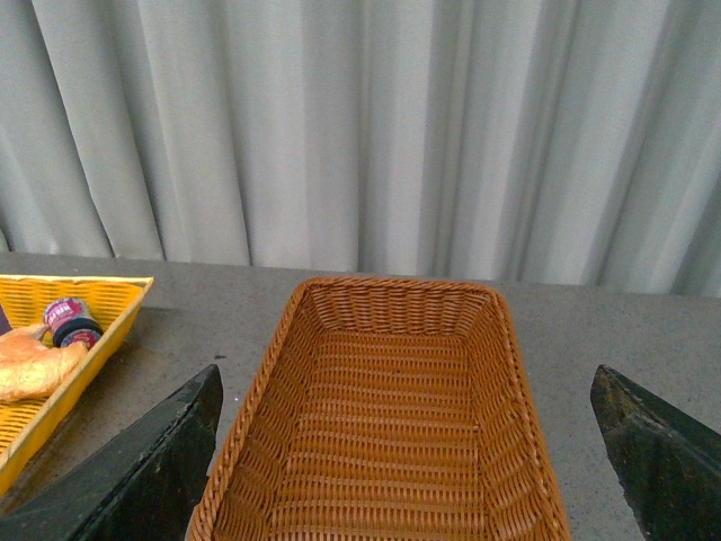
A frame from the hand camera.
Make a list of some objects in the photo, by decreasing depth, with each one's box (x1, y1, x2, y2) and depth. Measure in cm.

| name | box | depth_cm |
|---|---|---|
| gray curtain | [0, 0, 721, 295] | 62.0 |
| brown wicker basket | [190, 277, 570, 541] | 43.9 |
| orange plush toy | [0, 323, 87, 401] | 43.5 |
| yellow basket | [0, 275, 153, 496] | 37.4 |

